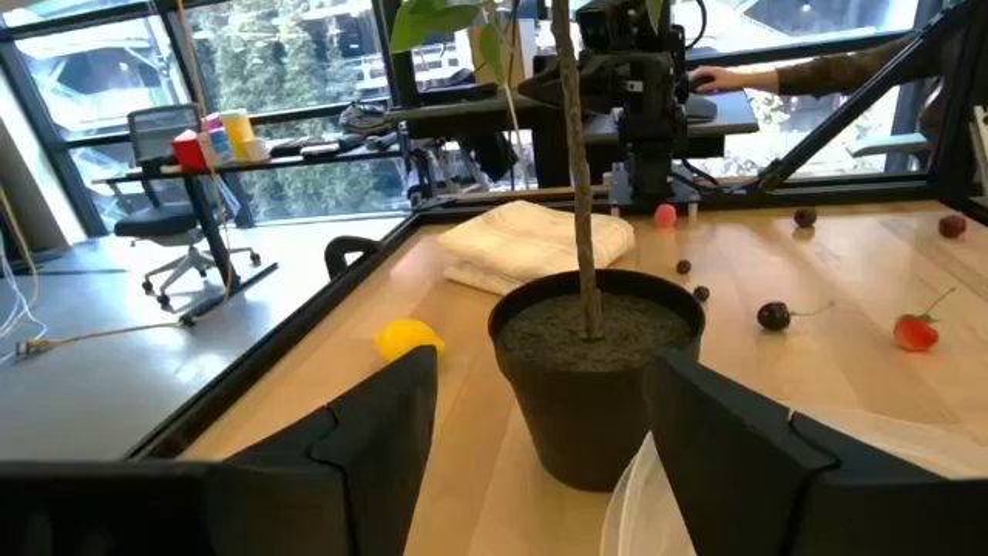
- If I wanted my jaws lined up with the red green-stemmed strawberry @ (917, 337), how far would I slide sideways (metres)? Roughly is fine.
- 0.30 metres to the right
- What left-right shift would put the TCP in line with the small yellow plastic lemon @ (406, 334) (metres)? Roughly is fine.
- 0.09 metres to the left
- With 0.2 metres more along my pointing direction, would I still be short of the small yellow plastic lemon @ (406, 334)? Return a boolean.
- True
- The red green-stemmed strawberry @ (917, 337) — how far ahead of the fingertips along the approach axis (metres)? Roughly is fine.
- Roughly 0.24 metres
